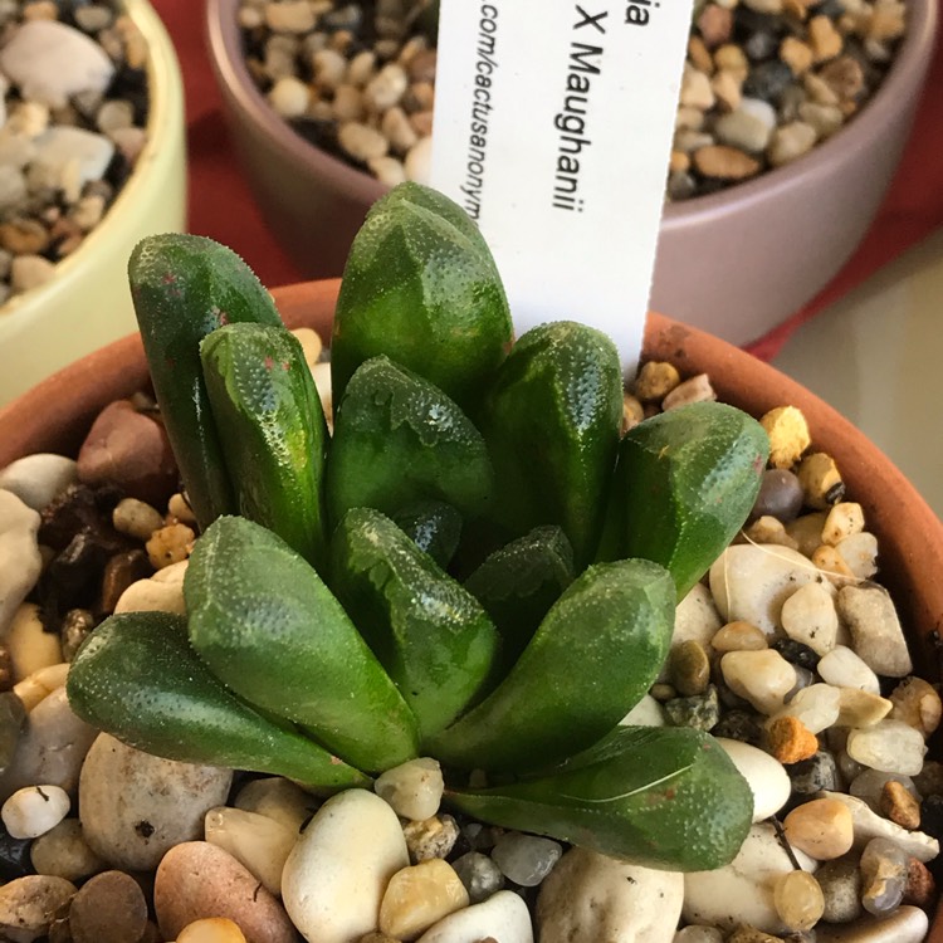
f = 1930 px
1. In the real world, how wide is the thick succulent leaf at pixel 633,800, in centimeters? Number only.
1.1
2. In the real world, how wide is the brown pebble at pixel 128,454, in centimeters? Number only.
1.0
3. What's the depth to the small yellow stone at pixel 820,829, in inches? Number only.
7.0
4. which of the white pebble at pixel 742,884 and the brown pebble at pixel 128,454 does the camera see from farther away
brown pebble
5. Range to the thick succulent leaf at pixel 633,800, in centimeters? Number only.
15.8
